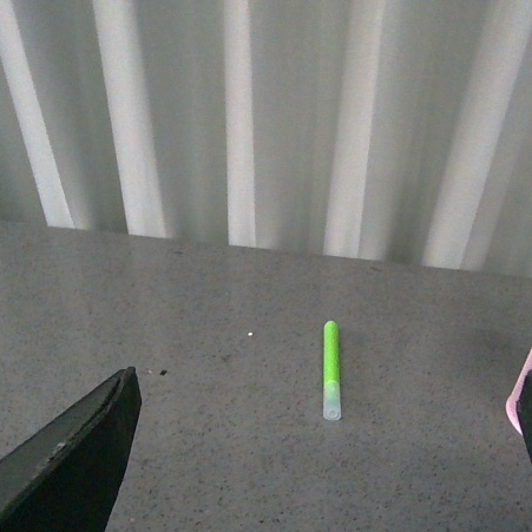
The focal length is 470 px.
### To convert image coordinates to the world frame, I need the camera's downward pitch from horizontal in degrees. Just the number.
29

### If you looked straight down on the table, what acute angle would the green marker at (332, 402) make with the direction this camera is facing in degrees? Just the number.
5

